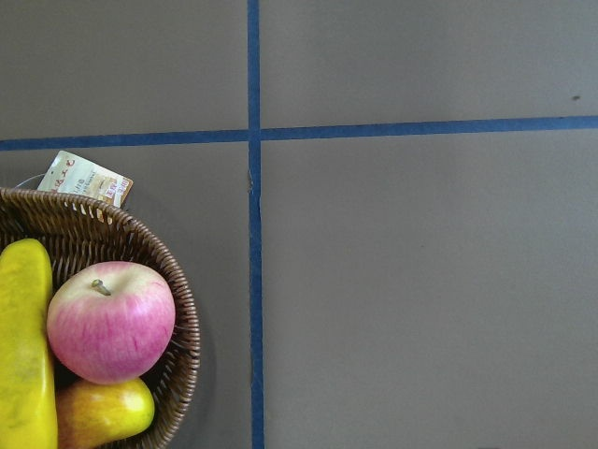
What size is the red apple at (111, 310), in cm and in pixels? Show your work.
Physical span ≈ 8.2 cm
Edges: (111, 262), (111, 383)
Span in pixels = 383 - 262 = 121 px
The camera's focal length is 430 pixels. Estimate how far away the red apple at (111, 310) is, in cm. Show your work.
Distance = focal length · physical span / span in pixels = 430 · 8.2 / 121 = 29.1 cm
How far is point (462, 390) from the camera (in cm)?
34.2
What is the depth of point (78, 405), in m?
0.293
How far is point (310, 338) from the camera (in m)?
0.352
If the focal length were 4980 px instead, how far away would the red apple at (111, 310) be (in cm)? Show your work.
Distance = focal length · physical span / span in pixels = 4980 · 8.2 / 121 = 337.5 cm
